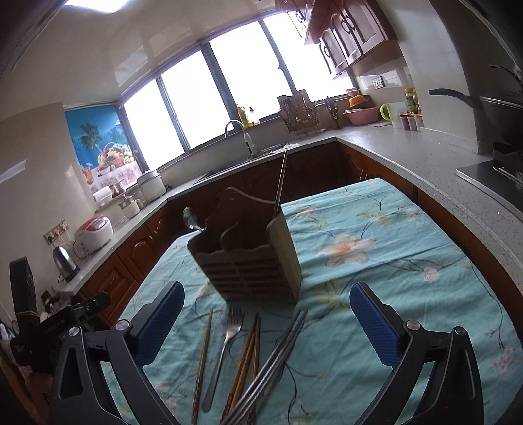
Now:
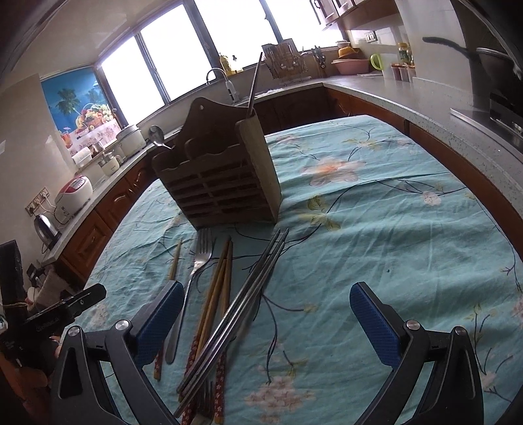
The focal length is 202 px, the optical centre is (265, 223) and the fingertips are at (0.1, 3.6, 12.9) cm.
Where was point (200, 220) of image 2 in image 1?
[230, 295]
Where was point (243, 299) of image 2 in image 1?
[270, 365]
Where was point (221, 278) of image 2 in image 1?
[251, 349]
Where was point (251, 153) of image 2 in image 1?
[279, 252]
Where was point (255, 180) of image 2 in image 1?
[281, 272]
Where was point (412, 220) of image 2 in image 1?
[410, 299]
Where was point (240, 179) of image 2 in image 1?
[268, 270]
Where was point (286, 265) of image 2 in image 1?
[305, 341]
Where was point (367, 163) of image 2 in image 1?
[378, 242]
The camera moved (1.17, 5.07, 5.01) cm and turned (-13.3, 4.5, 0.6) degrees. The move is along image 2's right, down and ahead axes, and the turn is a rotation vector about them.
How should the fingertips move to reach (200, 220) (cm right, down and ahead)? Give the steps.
Match in image 1: (230, 295)
Lens distortion: too large to triangulate
Depth by eye ≈ 28.7 cm
Right of the camera ≈ -9.5 cm
Down from the camera ≈ -0.4 cm
Offset = (right, down, depth) − fingertips = (-9.5, -0.4, 28.7) − (0.1, 3.6, 12.9) = (-9.6, -4.0, 15.8) cm
Between the fingers? no
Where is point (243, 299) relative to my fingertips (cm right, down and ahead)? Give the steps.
Match in image 1: (270, 365)
Lens distortion: too large to triangulate
Depth by eye ≈ 18.8 cm
Right of the camera ≈ -2.2 cm
Down from the camera ≈ 7.4 cm
Offset = (right, down, depth) − fingertips = (-2.2, 7.4, 18.8) − (0.1, 3.6, 12.9) = (-2.3, 3.8, 5.9) cm
Between the fingers? no
